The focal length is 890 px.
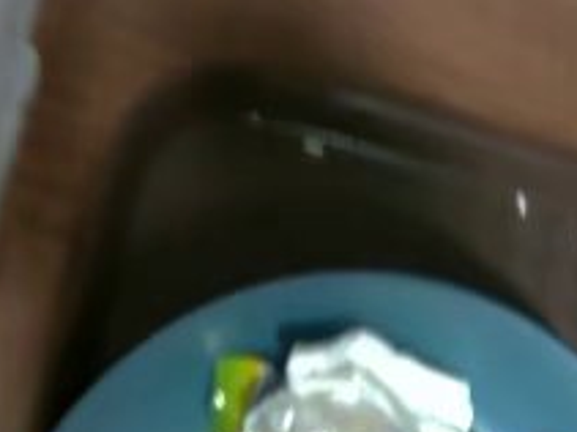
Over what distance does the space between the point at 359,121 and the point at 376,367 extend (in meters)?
0.10

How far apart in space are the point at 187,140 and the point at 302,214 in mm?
46

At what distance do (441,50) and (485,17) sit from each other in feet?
0.09

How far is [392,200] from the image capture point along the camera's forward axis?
0.32m

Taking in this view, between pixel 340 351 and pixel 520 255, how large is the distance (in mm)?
101

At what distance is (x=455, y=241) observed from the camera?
0.32 meters

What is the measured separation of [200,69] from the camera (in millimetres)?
317

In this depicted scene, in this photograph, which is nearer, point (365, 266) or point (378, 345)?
point (378, 345)

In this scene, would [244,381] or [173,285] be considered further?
[173,285]

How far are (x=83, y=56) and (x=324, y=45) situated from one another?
8.4cm

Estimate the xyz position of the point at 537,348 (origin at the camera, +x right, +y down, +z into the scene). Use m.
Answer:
(0.075, 0.040, 0.260)

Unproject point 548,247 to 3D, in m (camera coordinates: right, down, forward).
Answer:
(0.097, 0.012, 0.326)

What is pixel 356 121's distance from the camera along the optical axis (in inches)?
12.65

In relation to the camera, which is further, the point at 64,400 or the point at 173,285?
the point at 173,285

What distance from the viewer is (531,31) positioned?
35.6 cm

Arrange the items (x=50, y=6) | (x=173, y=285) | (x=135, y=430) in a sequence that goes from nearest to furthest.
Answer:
(x=135, y=430) < (x=173, y=285) < (x=50, y=6)

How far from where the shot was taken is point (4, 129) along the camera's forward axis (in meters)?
0.29

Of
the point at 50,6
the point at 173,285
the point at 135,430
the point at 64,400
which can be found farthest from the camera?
the point at 50,6

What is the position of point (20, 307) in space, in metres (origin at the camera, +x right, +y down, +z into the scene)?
(-0.081, 0.029, 0.279)

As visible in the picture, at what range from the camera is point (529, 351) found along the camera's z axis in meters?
0.26

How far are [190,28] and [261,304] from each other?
119 mm

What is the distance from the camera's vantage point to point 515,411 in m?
0.28

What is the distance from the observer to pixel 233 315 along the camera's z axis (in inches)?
9.72
